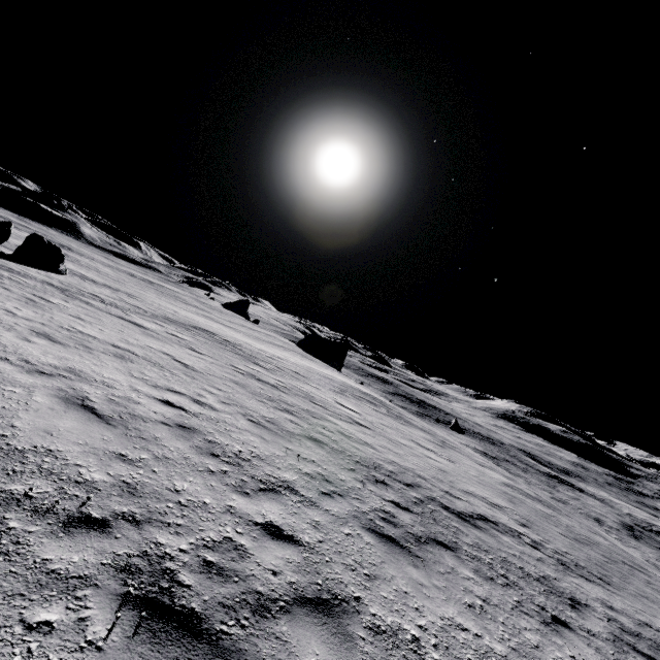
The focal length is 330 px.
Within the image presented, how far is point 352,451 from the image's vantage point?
10250 millimetres

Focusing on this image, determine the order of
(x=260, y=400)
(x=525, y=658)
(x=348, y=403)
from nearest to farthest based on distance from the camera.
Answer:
(x=525, y=658)
(x=260, y=400)
(x=348, y=403)

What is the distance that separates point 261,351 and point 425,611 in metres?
24.5

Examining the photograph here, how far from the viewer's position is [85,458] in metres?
4.37

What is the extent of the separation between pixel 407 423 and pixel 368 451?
15200mm

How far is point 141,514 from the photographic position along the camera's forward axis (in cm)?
388

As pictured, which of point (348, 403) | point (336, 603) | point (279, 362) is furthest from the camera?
point (279, 362)

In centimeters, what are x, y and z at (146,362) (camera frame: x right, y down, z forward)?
(-547, 97, 986)

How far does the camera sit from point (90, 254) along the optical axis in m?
75.1

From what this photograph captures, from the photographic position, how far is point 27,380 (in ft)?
18.6

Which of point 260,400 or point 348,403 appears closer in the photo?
point 260,400

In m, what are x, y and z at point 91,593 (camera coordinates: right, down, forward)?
(-2.01, 2.22, 2.78)

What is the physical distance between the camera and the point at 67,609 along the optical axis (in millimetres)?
2580

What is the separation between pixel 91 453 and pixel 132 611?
2.46 m

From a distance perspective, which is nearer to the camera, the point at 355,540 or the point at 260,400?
the point at 355,540

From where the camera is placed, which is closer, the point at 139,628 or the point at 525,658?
the point at 139,628

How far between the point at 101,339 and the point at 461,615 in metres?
11.1

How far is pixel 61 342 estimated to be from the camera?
8.27 m

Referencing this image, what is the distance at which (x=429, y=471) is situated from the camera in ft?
41.4

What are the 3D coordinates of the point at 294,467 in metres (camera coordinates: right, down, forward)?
(-0.77, 2.96, 7.11)

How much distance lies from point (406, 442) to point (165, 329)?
13.9 metres

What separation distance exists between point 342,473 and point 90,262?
63.8 metres

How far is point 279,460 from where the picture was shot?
712 cm
